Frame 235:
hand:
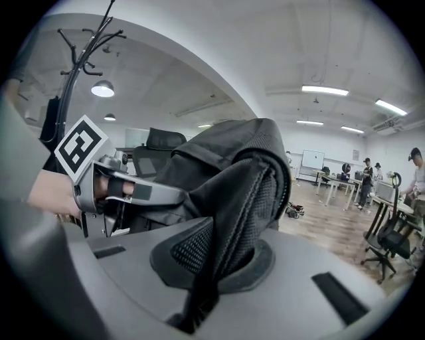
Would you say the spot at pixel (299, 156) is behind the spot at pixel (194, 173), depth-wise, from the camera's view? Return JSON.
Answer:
{"result": true}
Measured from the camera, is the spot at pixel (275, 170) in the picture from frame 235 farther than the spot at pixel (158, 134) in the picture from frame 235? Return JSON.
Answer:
{"result": false}
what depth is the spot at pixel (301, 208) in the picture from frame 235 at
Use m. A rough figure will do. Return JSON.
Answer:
{"result_m": 1.7}
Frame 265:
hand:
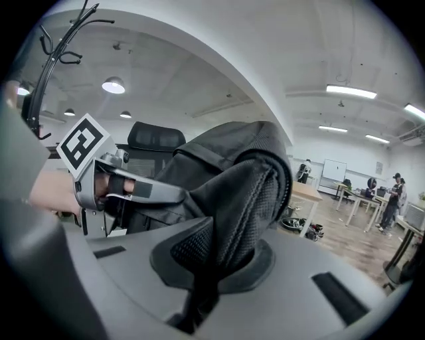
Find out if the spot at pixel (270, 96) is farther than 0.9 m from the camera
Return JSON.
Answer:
{"result": true}
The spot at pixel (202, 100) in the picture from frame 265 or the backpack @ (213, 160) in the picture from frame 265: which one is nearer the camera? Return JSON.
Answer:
{"result": "backpack @ (213, 160) in the picture from frame 265"}
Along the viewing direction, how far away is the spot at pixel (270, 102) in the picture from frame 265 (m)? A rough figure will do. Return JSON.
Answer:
{"result_m": 1.7}
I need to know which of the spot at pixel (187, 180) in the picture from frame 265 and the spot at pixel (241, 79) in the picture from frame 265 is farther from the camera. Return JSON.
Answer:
{"result": "spot at pixel (241, 79) in the picture from frame 265"}
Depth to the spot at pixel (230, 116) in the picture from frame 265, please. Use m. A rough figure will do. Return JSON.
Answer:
{"result_m": 5.1}
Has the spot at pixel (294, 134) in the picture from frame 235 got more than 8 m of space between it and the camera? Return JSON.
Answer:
{"result": false}
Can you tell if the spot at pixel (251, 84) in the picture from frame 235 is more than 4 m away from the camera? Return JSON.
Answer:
{"result": false}
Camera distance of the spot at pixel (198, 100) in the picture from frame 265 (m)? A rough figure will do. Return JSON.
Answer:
{"result_m": 3.9}
